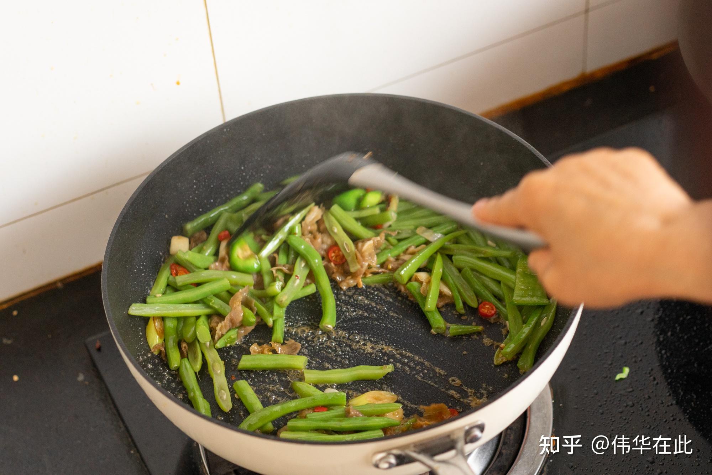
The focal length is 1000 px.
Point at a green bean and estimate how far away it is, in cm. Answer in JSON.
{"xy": [341, 423], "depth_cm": 59.9}
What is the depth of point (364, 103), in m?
0.71
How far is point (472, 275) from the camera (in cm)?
69.7
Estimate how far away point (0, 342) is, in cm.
70.3
